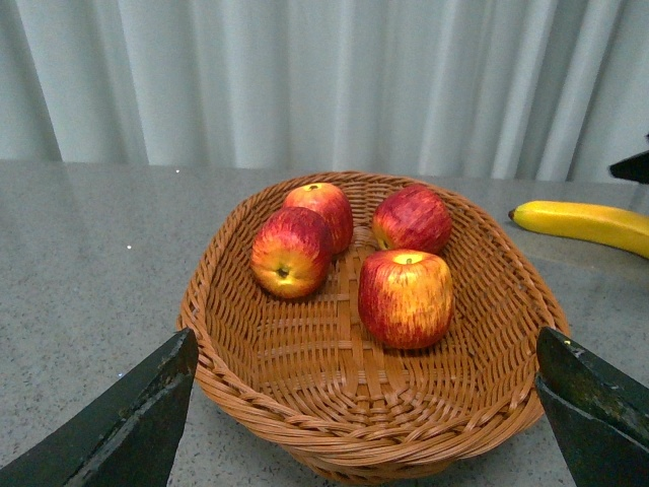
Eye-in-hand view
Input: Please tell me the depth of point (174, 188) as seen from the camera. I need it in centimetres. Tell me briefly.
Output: Point (174, 188) has a depth from the camera of 58.8 centimetres.
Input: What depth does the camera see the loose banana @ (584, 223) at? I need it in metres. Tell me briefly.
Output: The distance from the camera to the loose banana @ (584, 223) is 0.458 metres.
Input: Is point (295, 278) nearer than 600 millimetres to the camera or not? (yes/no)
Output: yes
